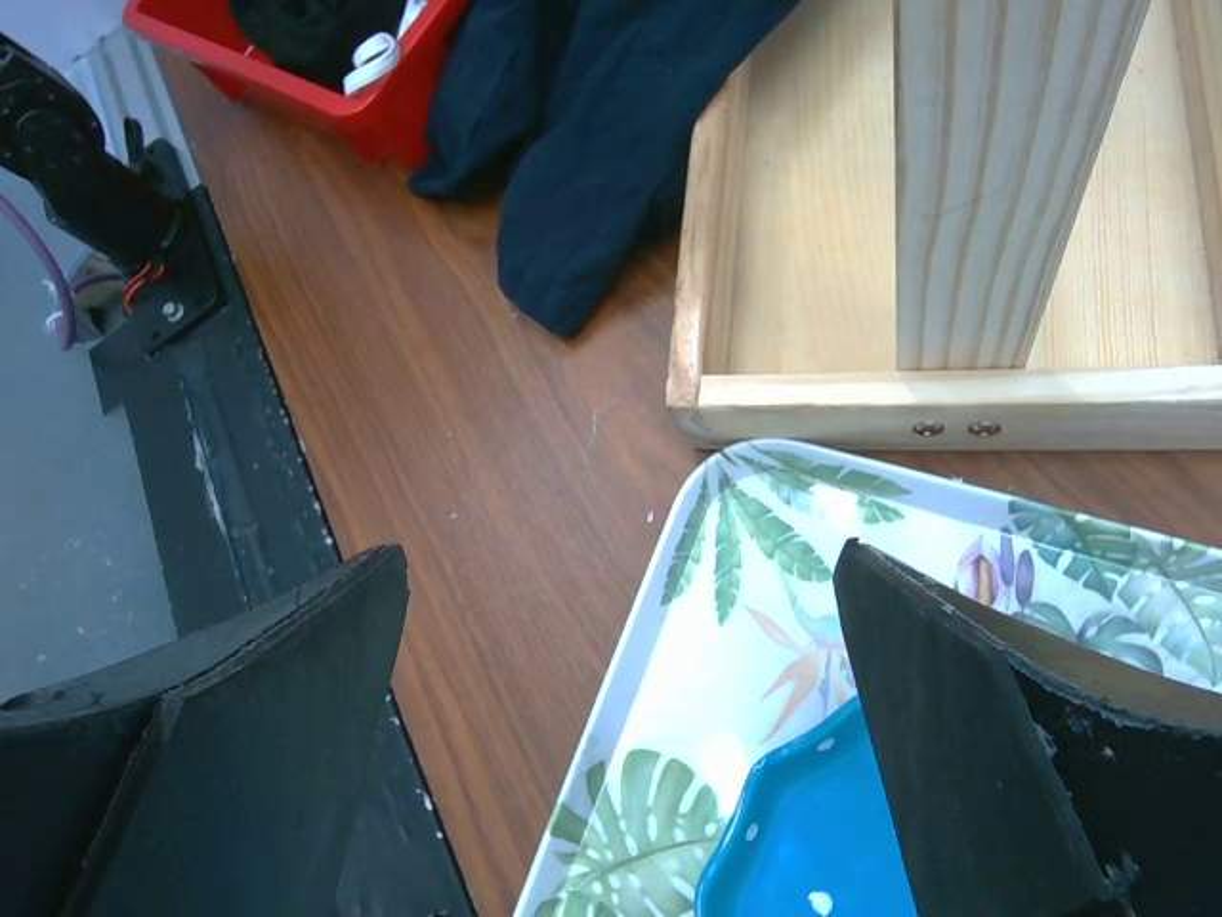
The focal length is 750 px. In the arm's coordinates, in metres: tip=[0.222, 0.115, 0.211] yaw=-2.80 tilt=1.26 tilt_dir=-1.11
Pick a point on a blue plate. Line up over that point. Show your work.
Blue plate: pixel (808, 849)
Spot straight below the gripper: (774, 664)
Error right in the image ≈ 0.011 m
Error up in the image ≈ -0.071 m
Image right, in the arm's axes = (cos(yaw), sin(yaw)) = (cos(-2.80), sin(-2.80)) = (-0.942, -0.335)
Image up, in the arm's axes = (-sin(yaw), cos(yaw)) = (0.335, -0.942)
Move = error right × image right + error up × image up = 0.011 × (-0.942, -0.335) + (-0.071) × (0.335, -0.942) = (-0.034, 0.063) m
New position = tip + move = (0.222, 0.115) + (-0.034, 0.063) = (0.188, 0.178) m
Distance to move = √((-0.034)² + 0.063²) = 0.072 m
Lined up before the move (within 0.02 m)? 0.072 ≥ 0.02, so no
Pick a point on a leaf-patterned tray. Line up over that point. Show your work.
Leaf-patterned tray: pixel (732, 660)
Spot straight below the gripper: (774, 664)
Error right in the image ≈ -0.018 m
Error up in the image ≈ 0.002 m
Image right, in the arm's axes = (cos(yaw), sin(yaw)) = (cos(-2.80), sin(-2.80)) = (-0.942, -0.335)
Image up, in the arm's axes = (-sin(yaw), cos(yaw)) = (0.335, -0.942)
Move = error right × image right + error up × image up = -0.018 × (-0.942, -0.335) + 0.002 × (0.335, -0.942) = (0.018, 0.004) m
New position = tip + move = (0.222, 0.115) + (0.018, 0.004) = (0.240, 0.119) m
Distance to move = √(0.018² + 0.004²) = 0.018 m
Lined up before the move (within 0.02 m)? 0.018 < 0.02, so yes
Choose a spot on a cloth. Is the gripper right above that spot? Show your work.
Cloth: pixel (569, 96)
Spot straight below the gripper: (774, 664)
Error right in the image ≈ -0.087 m
Error up in the image ≈ 0.309 m
Image right, in the arm's axes = (cos(yaw), sin(yaw)) = (cos(-2.80), sin(-2.80)) = (-0.942, -0.335)
Image up, in the arm's axes = (-sin(yaw), cos(yaw)) = (0.335, -0.942)
Move = error right × image right + error up × image up = -0.087 × (-0.942, -0.335) + 0.309 × (0.335, -0.942) = (0.185, -0.262) m
New position = tip + move = (0.222, 0.115) + (0.185, -0.262) = (0.407, -0.147) m
Distance to move = √(0.185² + (-0.262)²) = 0.321 m
Lined up (within 0.02 m)? 0.321 ≥ 0.02, so no
